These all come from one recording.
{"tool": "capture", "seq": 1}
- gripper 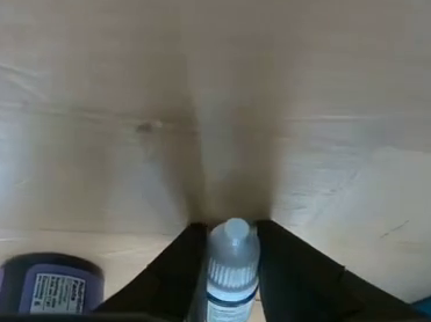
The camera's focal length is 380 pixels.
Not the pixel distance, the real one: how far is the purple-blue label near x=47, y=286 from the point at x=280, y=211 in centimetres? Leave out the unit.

7.3

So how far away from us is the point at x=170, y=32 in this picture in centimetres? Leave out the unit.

5.9

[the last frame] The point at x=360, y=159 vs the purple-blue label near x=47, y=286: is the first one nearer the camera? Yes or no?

Yes.

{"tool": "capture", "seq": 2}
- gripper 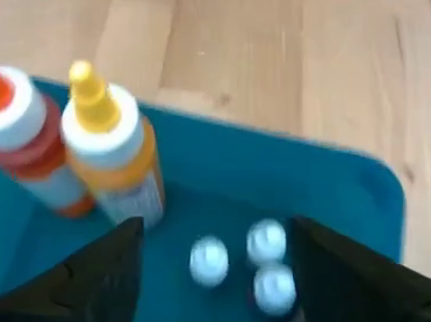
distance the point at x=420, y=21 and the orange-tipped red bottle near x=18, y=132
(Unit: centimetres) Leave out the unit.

28.5

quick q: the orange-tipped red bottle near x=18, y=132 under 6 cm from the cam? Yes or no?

No.

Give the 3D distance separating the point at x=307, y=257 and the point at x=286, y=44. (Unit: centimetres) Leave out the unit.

20.9

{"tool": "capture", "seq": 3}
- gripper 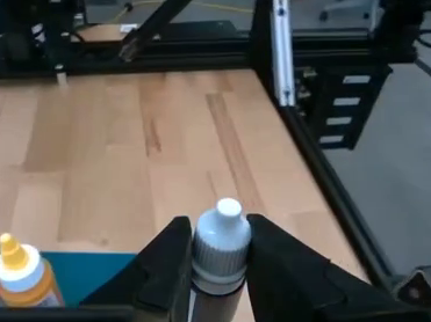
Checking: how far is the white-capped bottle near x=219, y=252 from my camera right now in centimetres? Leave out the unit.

9.3

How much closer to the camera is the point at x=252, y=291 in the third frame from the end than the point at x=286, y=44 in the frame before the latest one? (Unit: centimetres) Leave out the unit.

18.5

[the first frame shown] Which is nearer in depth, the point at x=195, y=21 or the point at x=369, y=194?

point at x=195, y=21

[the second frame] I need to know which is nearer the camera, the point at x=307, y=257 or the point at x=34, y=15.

point at x=307, y=257

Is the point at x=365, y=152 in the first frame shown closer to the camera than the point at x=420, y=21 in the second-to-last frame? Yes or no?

Yes.

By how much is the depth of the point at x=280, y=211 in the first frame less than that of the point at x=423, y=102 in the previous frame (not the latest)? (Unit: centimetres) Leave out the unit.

15.9

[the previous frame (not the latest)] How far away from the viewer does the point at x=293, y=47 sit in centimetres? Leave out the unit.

27.1

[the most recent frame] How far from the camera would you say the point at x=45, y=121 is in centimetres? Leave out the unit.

48.5

